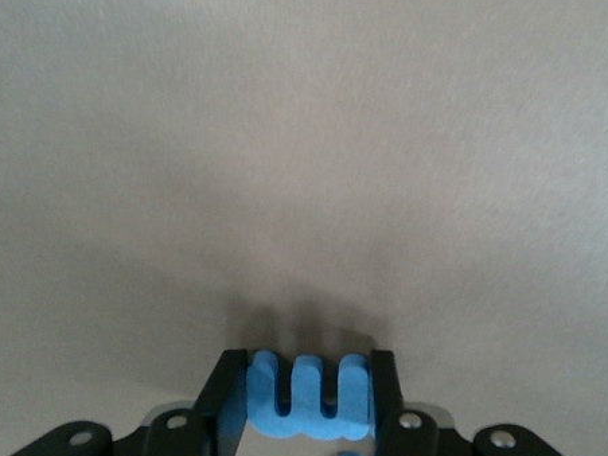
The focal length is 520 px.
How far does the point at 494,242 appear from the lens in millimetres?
152

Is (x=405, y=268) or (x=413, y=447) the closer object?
(x=413, y=447)

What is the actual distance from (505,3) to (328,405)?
0.416 feet

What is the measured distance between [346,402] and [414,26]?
0.350ft

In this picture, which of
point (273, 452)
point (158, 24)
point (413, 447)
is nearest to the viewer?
point (413, 447)

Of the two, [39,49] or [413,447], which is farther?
[39,49]

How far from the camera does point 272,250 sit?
15.5cm

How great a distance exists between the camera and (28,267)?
159 millimetres

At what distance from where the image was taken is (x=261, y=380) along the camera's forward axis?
0.493 feet

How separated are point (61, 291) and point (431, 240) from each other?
4.36 inches

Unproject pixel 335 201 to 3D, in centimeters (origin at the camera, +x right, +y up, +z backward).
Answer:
(0.9, 0.8, -15.1)

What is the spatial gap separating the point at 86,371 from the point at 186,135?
0.261 ft

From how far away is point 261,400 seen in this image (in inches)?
5.89

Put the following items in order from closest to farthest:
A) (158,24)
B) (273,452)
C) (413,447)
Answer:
(413,447) < (158,24) < (273,452)

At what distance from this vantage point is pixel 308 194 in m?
0.151

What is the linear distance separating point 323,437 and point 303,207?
65mm

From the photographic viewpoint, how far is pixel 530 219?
0.492ft

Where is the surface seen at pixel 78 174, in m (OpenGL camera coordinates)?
(-0.064, 0.016, -0.152)

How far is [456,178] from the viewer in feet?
0.486

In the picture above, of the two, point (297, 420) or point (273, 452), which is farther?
point (273, 452)

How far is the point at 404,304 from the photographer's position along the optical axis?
15.7 centimetres

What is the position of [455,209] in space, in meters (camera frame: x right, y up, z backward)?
(0.044, 0.006, -0.150)

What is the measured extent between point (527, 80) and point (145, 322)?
0.132 metres
